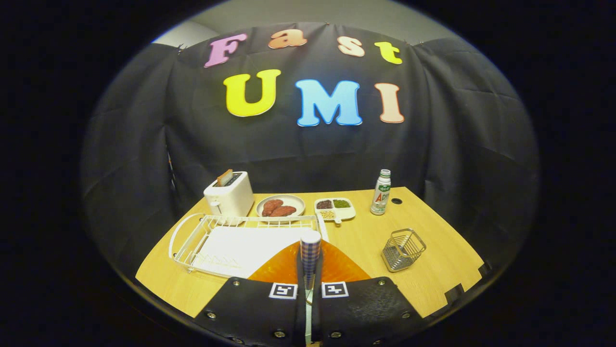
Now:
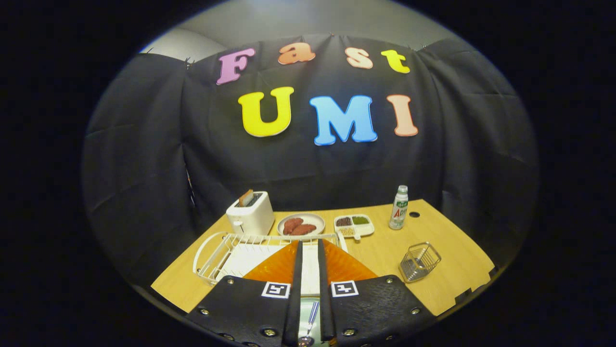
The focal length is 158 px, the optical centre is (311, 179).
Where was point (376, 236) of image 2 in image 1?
[357, 221]
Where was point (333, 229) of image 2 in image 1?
[313, 211]
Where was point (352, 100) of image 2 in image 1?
[339, 85]
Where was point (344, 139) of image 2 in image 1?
[328, 121]
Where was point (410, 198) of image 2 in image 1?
[392, 184]
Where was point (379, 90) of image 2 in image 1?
[368, 78]
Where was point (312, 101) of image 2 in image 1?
[298, 83]
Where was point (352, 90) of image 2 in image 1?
[341, 76]
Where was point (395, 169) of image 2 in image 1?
[379, 155]
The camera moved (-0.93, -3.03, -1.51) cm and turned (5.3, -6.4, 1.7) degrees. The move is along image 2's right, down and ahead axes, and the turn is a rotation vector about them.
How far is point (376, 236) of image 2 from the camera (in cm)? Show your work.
In image 1: (357, 221)
Lens distortion: too large to triangulate
Depth ≈ 52.1 cm
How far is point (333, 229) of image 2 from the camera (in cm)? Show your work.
In image 1: (313, 211)
Lens distortion: too large to triangulate
Depth ≈ 60.9 cm
